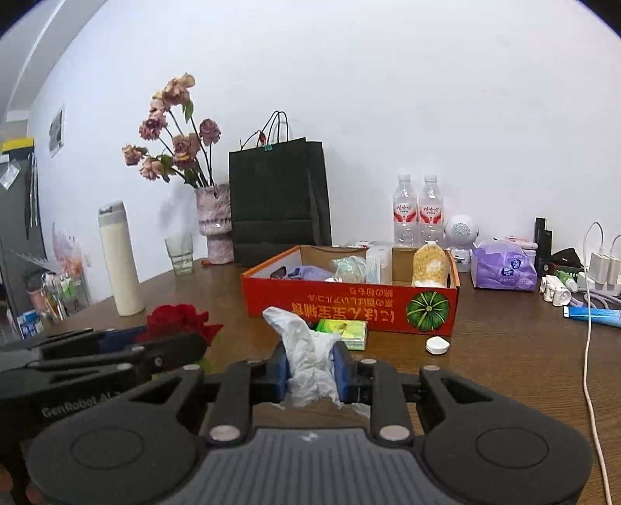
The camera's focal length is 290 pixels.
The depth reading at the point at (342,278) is 521 mm.
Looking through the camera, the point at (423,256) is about 417 mm away.
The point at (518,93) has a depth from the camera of 468 mm.
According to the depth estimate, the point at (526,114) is 481 mm from the camera.
